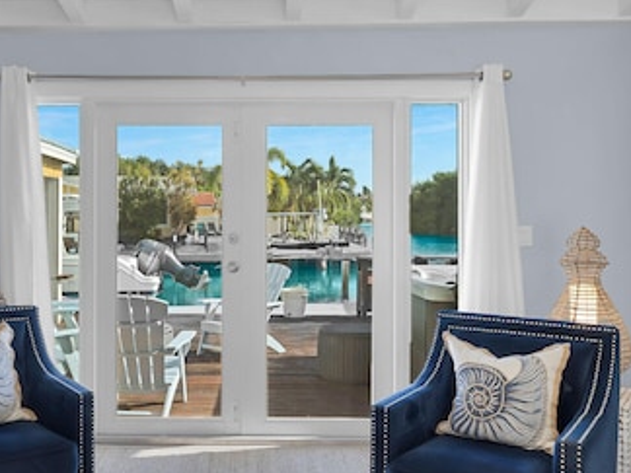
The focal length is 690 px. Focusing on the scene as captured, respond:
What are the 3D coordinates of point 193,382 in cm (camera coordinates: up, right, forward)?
(-82, -69, 388)

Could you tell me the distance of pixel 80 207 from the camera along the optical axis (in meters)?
3.76

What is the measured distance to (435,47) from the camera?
388 centimetres

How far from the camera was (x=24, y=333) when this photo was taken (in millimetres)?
2909

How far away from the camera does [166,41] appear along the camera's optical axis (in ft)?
12.2

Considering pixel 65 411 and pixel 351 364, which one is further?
pixel 351 364

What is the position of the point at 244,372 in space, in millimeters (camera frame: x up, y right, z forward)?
(-761, -407, 3894)

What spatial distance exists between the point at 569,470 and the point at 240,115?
93.7 inches

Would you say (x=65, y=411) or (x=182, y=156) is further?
(x=182, y=156)

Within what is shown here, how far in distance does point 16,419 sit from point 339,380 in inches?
72.6

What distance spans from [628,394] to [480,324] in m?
0.89

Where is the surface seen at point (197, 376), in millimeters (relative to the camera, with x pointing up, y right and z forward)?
(-786, -668, 3875)

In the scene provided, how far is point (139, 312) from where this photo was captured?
3.82 m

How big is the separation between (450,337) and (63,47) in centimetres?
255

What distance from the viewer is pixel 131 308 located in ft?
12.5

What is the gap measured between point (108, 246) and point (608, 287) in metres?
2.75

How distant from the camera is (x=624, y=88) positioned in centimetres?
397

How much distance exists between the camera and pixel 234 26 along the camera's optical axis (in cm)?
369

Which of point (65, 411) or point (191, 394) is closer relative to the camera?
point (65, 411)

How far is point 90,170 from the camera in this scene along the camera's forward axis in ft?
12.2

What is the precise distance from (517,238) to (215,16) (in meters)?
1.97
